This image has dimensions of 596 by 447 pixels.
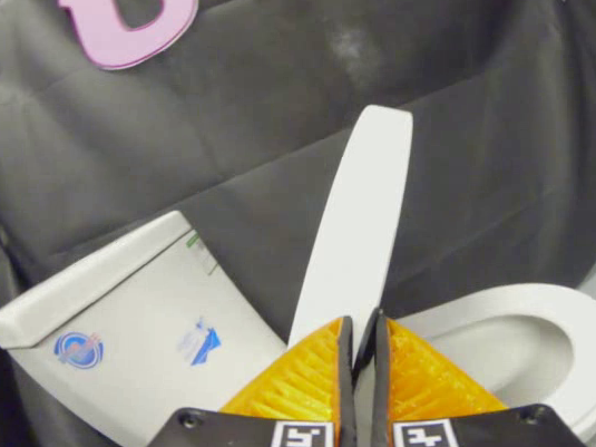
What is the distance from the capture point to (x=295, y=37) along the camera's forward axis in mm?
614

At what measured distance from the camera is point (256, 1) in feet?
1.910

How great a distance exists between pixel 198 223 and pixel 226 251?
0.082m

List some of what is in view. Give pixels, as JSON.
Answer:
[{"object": "bowl", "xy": [538, 345]}, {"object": "white tank", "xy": [126, 311]}, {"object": "white toilet lid", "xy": [360, 211]}]

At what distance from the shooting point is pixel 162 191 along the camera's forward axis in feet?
2.204

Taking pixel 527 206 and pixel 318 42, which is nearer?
pixel 318 42

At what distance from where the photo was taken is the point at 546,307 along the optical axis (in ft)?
1.142

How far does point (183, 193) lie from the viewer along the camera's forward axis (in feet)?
2.223

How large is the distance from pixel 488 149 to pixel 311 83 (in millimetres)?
429

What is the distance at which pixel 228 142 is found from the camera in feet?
2.176

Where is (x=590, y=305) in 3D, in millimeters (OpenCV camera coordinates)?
(307, 118, 294)

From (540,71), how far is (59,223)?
3.850 ft

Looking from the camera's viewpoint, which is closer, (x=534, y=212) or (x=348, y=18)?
(x=348, y=18)

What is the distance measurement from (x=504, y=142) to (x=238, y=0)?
681mm

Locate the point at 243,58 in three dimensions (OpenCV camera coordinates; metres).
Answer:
(-0.116, -0.348, 0.619)

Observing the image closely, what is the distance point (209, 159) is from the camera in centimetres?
66.8

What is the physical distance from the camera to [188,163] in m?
0.665
